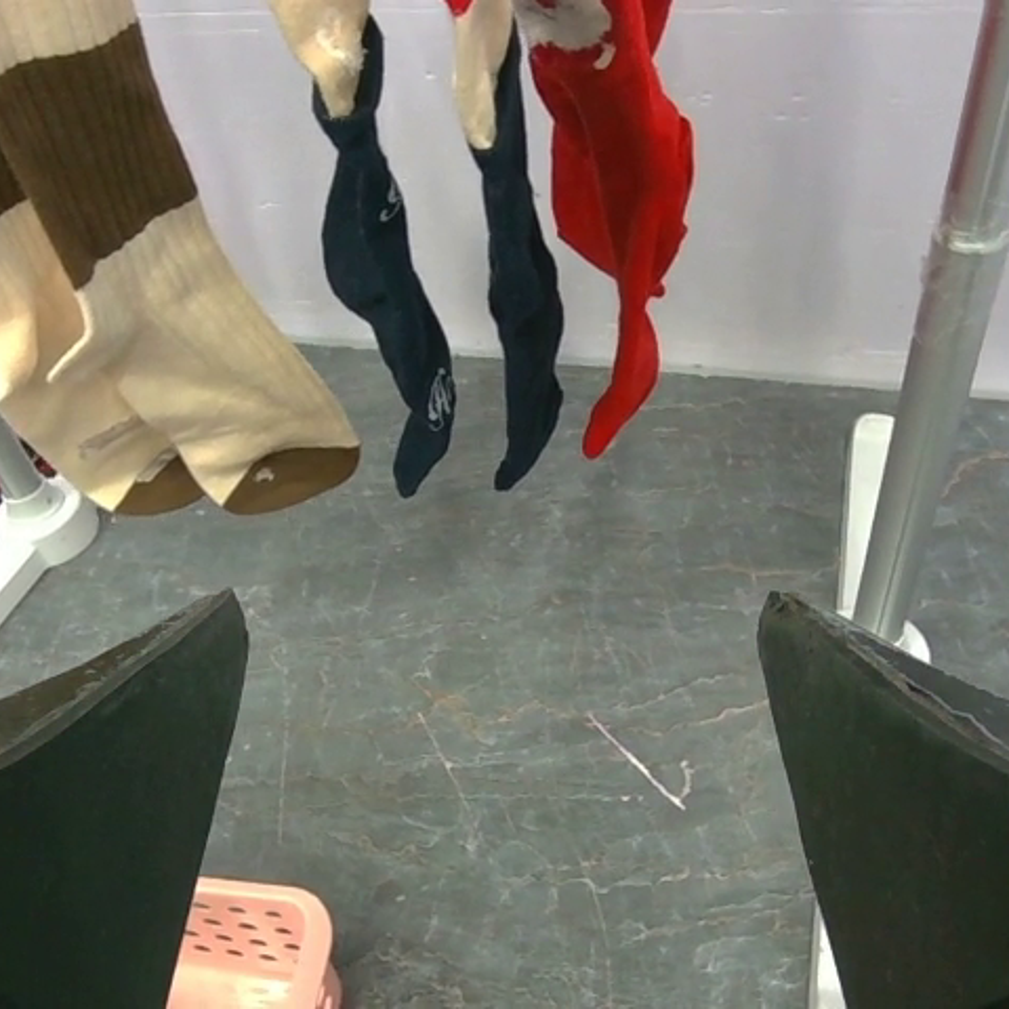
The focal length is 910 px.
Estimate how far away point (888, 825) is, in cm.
9.9
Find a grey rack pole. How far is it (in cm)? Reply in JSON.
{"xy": [957, 299], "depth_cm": 30.1}
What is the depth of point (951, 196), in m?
0.286
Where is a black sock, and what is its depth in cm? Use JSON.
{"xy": [368, 268], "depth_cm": 31.6}
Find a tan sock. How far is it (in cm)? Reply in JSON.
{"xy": [40, 68], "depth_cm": 25.4}
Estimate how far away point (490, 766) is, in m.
0.456
